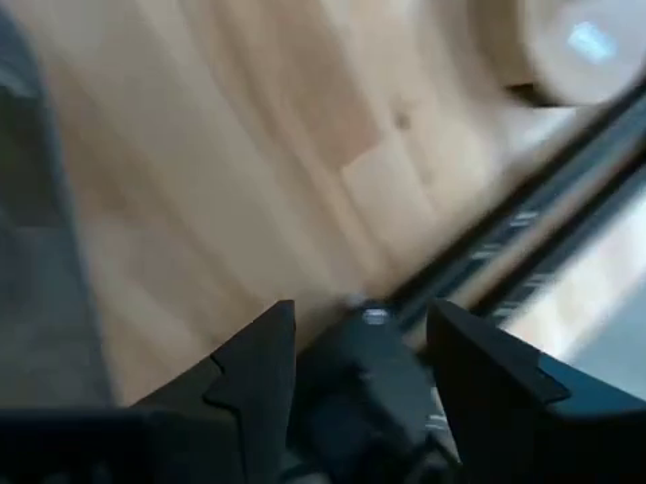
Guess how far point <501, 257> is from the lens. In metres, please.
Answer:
0.317 metres
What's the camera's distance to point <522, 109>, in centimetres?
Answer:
28.9 centimetres
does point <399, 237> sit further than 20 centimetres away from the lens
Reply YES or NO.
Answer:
YES
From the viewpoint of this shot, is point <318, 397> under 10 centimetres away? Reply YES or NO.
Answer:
NO
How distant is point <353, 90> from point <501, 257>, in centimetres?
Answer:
16.7 centimetres
